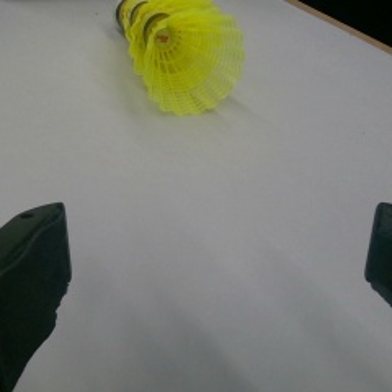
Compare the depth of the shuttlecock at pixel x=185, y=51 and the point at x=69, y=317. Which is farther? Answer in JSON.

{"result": "shuttlecock at pixel x=185, y=51"}

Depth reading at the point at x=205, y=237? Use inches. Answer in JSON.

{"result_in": 6.5}

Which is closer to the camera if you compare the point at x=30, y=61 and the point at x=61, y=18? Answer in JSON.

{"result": "point at x=30, y=61"}

